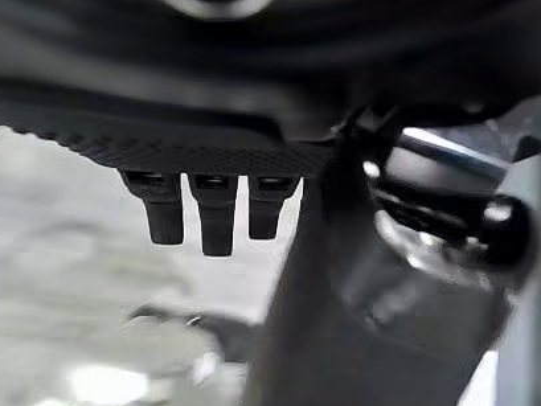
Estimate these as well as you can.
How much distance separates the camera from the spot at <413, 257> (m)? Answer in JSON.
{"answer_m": 0.071}
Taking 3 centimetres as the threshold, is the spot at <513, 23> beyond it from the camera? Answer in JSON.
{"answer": true}
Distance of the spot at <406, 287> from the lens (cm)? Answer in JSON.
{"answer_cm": 7.3}
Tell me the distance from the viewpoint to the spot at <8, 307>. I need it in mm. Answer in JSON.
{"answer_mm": 512}
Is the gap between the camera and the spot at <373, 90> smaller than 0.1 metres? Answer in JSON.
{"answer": true}
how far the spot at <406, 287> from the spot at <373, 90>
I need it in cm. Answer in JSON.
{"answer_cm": 3.5}
